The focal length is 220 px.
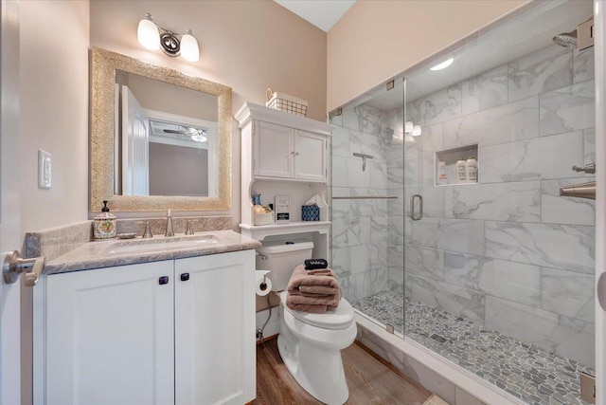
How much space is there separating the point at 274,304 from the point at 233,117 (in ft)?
4.97

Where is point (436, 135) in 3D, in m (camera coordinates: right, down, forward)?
(1.34, -0.67, 2.23)

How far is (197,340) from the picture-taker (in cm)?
101

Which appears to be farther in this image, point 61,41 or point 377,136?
point 377,136

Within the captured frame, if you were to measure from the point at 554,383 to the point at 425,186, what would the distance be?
155 centimetres

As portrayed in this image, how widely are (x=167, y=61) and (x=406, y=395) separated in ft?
8.29

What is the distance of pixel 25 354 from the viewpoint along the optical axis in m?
0.70

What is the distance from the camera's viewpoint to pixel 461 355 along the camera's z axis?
1.53m

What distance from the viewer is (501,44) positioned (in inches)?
57.4

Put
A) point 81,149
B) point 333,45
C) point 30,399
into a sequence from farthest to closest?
point 333,45 > point 81,149 > point 30,399

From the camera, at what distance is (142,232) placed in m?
1.36

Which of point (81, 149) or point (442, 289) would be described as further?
point (442, 289)

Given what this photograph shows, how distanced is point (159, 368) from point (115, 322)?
0.27 metres

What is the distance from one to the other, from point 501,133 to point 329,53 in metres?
1.71

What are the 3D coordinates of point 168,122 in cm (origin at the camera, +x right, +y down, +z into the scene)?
(-89, -53, 148)

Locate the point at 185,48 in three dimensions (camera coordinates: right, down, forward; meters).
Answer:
(-0.79, -1.02, 1.49)

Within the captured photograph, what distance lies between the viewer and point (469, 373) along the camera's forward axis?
126cm

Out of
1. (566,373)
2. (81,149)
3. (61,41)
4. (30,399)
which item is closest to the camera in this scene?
(30,399)

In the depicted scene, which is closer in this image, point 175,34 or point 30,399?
point 30,399

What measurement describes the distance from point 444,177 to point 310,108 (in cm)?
148

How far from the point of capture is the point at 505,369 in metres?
1.42

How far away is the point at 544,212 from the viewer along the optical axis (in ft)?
5.42

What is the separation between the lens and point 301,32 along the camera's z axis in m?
2.10
